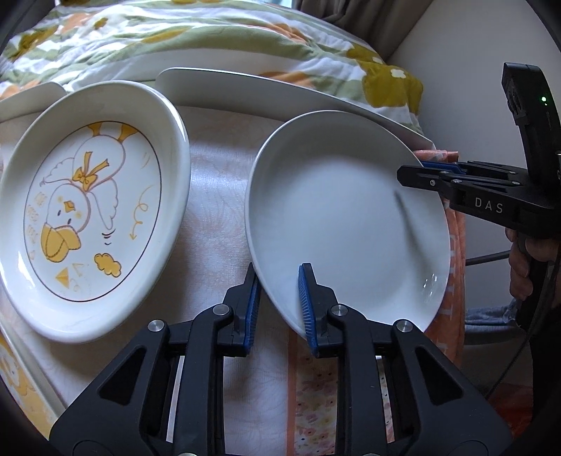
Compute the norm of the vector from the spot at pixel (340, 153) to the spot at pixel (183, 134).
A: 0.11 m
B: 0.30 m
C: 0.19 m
A
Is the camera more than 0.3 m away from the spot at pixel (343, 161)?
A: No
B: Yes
A
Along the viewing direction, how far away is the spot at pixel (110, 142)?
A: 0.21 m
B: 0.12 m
B
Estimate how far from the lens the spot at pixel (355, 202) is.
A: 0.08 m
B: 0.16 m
B
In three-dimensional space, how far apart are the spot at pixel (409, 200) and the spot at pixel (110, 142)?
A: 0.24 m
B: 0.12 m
A
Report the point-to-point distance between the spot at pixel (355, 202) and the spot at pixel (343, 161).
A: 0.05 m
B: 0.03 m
B
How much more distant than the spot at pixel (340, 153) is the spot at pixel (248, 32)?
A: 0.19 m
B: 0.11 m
A
